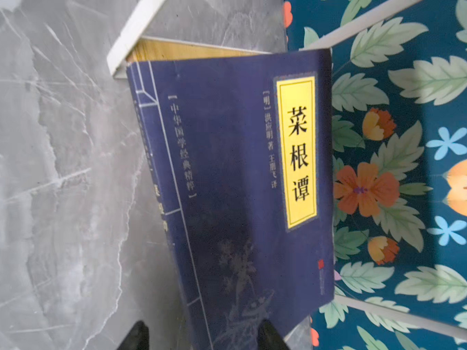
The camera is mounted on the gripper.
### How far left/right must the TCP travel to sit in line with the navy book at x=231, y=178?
Right by 2.0 cm.

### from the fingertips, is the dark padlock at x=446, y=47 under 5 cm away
I don't see a dark padlock.

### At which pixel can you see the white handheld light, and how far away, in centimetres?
No white handheld light in view, so I can't say.

